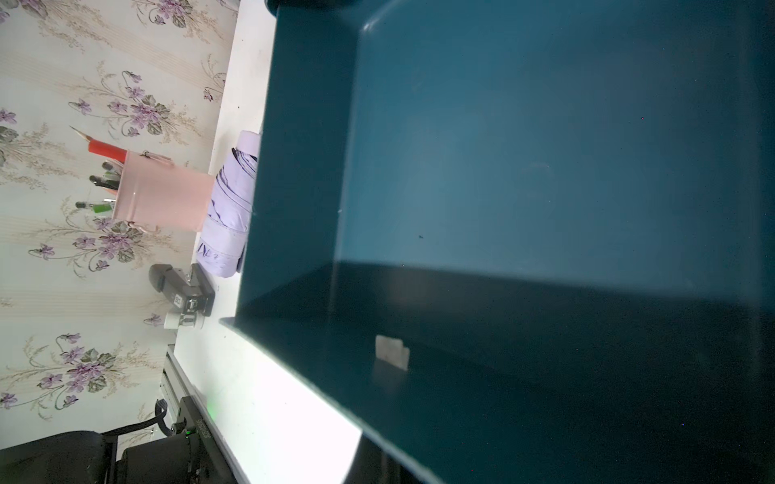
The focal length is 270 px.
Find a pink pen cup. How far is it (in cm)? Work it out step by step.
Pixel: (162, 197)
Edges: (155, 225), (172, 162)
Apparent size = √((172 - 155)² + (225 - 162)²) = 65 px
True size ≈ 8.7 cm
Depth = focal length · true size / apparent size = 270 · 8.7 / 65 = 36.1 cm
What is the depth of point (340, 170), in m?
0.158
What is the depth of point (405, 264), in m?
0.124
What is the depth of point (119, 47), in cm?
49.0
